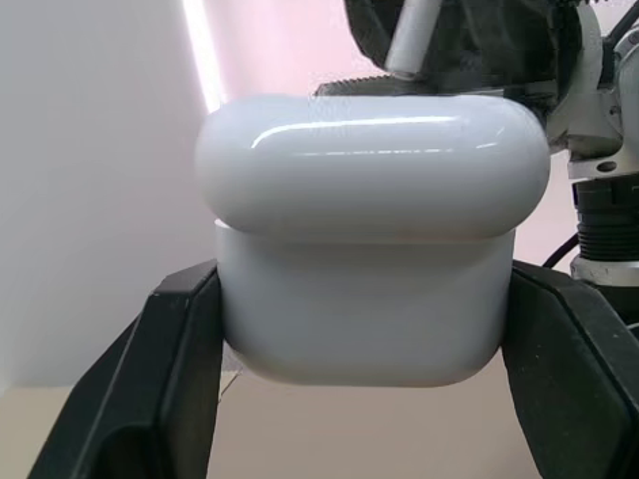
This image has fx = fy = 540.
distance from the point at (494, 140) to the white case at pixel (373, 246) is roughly 2 centimeters
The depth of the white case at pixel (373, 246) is 8 centimeters.
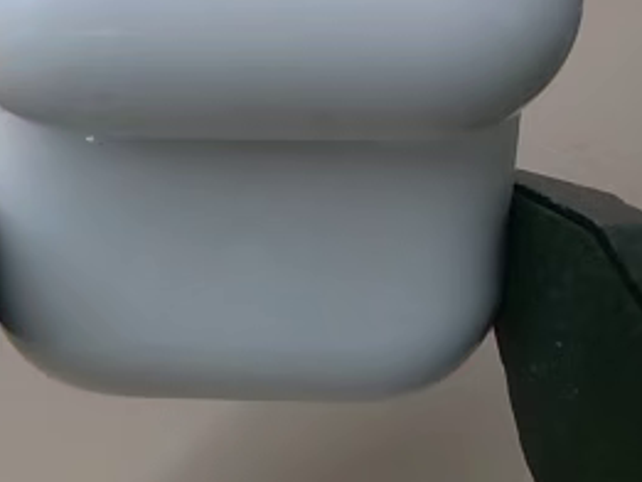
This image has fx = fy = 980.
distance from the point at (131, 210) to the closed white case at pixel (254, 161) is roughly 1 centimeter
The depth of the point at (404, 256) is 9 centimeters.
